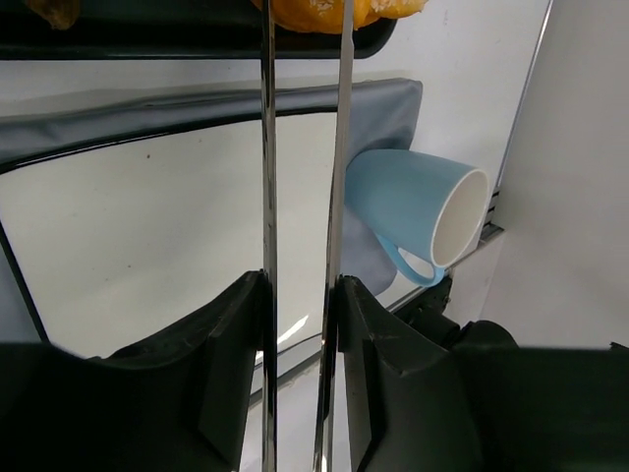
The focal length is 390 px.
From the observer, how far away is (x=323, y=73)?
28.2cm

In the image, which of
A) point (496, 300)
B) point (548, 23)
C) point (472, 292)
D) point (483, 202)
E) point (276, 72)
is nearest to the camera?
point (276, 72)

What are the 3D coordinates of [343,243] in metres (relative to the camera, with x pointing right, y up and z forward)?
(0.028, -0.004, 0.374)

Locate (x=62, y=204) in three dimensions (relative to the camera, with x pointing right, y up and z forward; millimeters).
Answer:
(-121, 17, 183)

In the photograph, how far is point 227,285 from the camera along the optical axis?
28.8 cm

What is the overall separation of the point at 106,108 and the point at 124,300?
0.363 feet

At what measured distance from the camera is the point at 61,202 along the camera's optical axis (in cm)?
18.2

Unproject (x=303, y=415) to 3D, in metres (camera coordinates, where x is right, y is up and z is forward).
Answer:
(-0.014, -0.211, 0.461)

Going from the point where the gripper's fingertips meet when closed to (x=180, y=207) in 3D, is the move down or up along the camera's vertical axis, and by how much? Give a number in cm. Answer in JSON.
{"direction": "up", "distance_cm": 3.6}

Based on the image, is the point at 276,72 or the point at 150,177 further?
the point at 276,72

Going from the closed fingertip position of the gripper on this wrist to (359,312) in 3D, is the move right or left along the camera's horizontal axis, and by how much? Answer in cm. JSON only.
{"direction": "right", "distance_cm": 1.8}

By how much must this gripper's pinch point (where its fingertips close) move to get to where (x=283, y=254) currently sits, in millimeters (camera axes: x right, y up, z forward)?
(-19, 5, 163)

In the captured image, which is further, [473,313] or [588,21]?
[473,313]

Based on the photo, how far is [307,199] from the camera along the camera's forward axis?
0.304 m

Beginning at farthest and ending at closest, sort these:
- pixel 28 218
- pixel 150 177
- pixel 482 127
1. pixel 482 127
2. pixel 150 177
3. pixel 28 218

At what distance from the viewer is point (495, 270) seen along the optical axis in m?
0.764

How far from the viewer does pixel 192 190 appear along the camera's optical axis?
23.3cm

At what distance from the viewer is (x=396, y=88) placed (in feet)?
1.077

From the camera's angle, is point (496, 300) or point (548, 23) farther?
point (496, 300)

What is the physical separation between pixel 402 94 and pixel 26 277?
0.302m

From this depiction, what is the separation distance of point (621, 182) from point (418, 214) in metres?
0.472

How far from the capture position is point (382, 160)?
1.062ft

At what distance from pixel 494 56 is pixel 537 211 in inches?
12.88

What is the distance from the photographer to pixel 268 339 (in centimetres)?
14.0

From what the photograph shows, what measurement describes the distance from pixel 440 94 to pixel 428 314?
295 mm

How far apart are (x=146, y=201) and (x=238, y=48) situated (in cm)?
9.9

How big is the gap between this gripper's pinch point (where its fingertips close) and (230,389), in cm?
5.6
